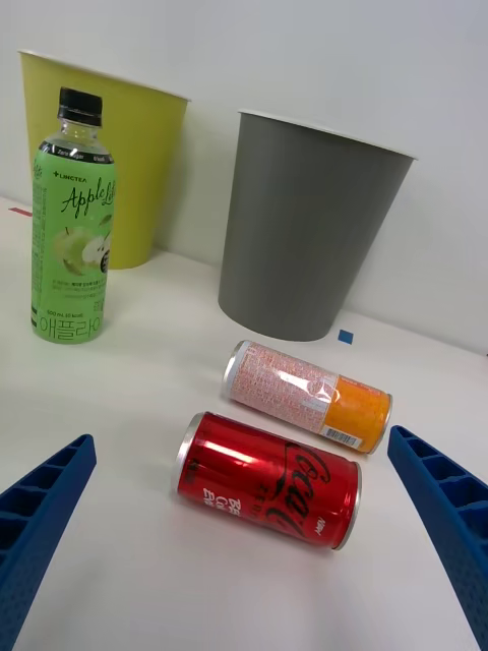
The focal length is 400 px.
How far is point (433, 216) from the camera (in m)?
0.537
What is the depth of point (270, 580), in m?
0.218
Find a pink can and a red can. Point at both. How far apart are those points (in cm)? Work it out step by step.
Pink can: pixel (308, 396), depth ≈ 31.4 cm
Red can: pixel (268, 479), depth ≈ 22.3 cm
Difference across the image ≈ 4.8 cm
Depth difference = 31.4 − 22.3 = 9.1 cm
Distance = √(difference across the image² + depth difference²) = √(4.8² + 9.1²) = 10.3 cm
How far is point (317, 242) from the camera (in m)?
0.417
